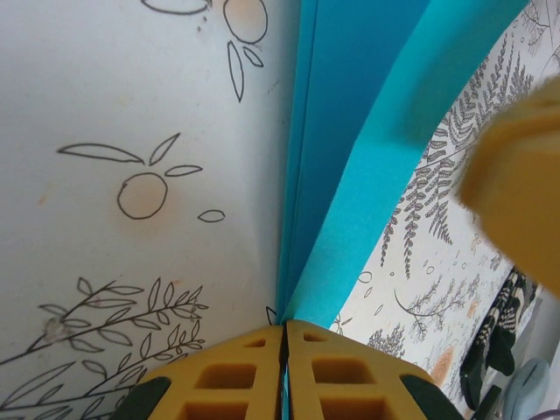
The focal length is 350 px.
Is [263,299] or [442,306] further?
[442,306]

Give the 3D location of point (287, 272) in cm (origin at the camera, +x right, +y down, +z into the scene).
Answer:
(0.3, 1.6, 8.7)

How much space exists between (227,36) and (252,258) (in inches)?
1.80

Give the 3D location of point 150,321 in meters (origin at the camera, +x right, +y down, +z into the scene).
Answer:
(-0.024, 0.021, 0.065)

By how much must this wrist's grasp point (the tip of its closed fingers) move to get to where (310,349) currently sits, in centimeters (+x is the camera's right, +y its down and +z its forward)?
(0.5, -0.5, -2.0)

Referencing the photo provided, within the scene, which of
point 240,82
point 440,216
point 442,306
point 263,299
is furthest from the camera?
point 442,306

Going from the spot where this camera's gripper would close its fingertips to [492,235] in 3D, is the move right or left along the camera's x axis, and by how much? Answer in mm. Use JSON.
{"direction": "right", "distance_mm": 33}

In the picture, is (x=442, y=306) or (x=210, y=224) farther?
(x=442, y=306)

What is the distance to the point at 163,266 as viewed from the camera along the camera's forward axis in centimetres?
6.4

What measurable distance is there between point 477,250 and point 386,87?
0.18 m

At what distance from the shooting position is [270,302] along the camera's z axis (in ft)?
0.29

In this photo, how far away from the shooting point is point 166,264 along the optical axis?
6.4 centimetres

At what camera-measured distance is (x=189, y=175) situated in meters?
0.06

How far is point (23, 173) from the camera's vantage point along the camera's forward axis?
45mm

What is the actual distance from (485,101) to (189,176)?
0.483ft

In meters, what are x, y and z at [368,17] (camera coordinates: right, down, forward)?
(0.017, -0.035, 0.062)

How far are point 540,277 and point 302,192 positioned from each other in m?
0.05

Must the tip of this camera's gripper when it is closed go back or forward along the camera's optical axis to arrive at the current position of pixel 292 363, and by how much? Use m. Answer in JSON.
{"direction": "back", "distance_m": 0.026}

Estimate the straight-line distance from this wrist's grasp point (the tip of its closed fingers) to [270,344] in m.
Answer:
0.02

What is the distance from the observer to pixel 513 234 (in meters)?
0.05

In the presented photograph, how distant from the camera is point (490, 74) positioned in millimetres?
149

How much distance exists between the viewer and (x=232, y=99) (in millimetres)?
64

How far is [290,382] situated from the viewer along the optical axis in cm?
6.2

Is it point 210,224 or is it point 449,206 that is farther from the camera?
point 449,206

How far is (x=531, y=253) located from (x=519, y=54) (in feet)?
0.53

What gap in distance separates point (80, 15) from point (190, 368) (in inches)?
2.43

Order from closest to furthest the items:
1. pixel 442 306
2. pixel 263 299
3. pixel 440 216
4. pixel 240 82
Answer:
pixel 240 82
pixel 263 299
pixel 440 216
pixel 442 306
